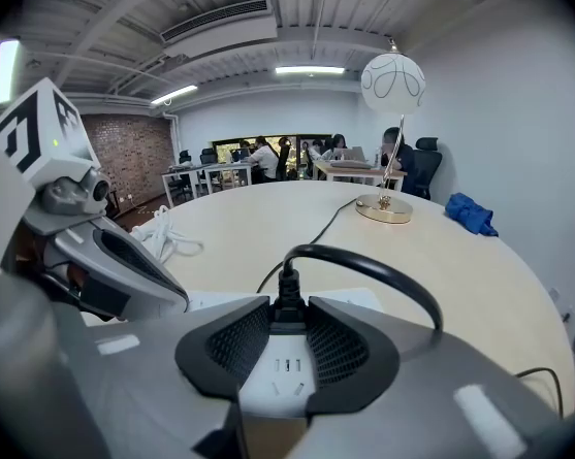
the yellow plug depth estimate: No yellow plug in view
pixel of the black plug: [286, 294]
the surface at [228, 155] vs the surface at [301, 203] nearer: The surface at [301, 203]
